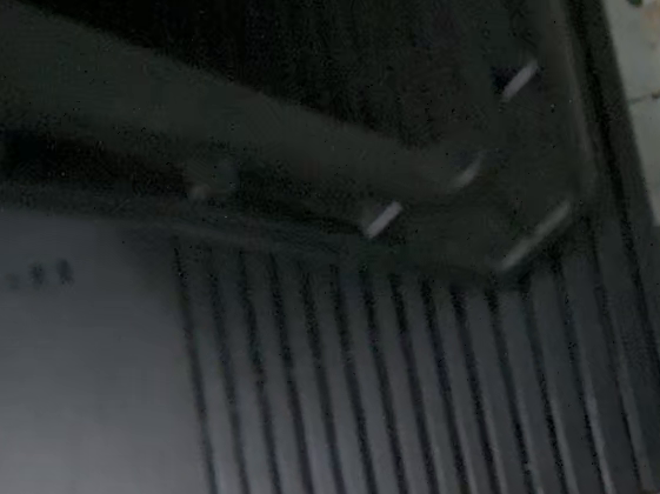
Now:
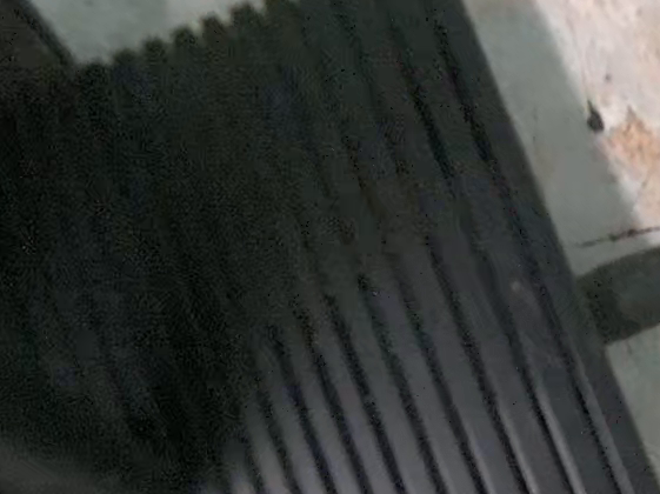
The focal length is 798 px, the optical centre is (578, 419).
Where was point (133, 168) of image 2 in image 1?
moved
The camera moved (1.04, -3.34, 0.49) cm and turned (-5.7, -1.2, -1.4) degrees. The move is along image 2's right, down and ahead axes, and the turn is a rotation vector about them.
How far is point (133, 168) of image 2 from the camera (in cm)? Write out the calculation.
Same point in image 1: it moved, so can't triangulate
Estimated depth ≈ 8.0 cm
